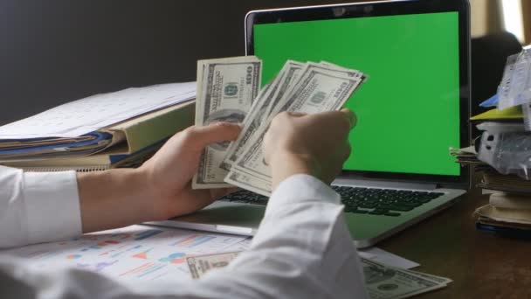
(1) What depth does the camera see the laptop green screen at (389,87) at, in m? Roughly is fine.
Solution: 1.21 meters
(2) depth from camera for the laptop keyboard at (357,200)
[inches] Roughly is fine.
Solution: 45 inches
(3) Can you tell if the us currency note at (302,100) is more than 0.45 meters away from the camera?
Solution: yep
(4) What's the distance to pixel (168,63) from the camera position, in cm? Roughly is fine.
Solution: 163 centimeters
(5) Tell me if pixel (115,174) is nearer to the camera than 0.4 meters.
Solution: nope
